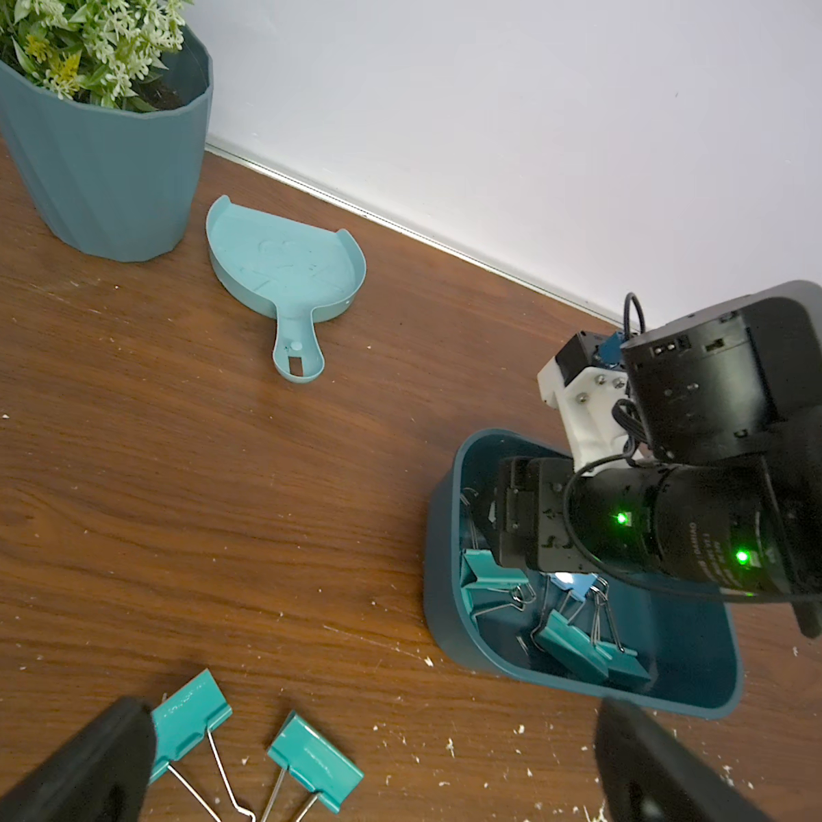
Operator: how much to move the arm left or right and up or down so it lines up with the teal binder clip at column 305, row 757
Robot: left: 3.5 cm; down: 18.2 cm
Operator: Depth of the light-teal dustpan at column 291, row 269 from the viewer?
Robot: around 43.2 cm
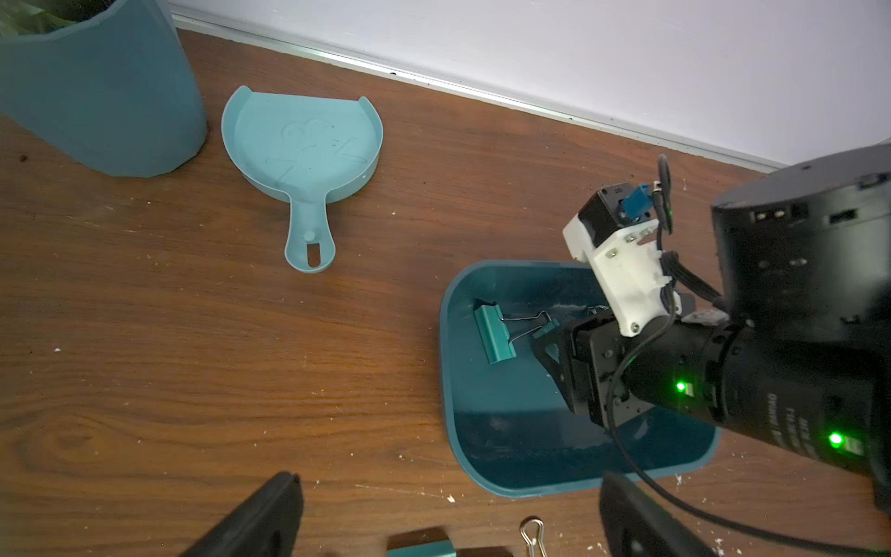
Operator: how much to move the arm left or right and up or down so it lines up with the light-teal dustpan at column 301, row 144
Robot: left: 14.5 cm; up: 7.5 cm
Operator: Depth of the light-teal dustpan from the viewer?
Robot: around 31.5 cm
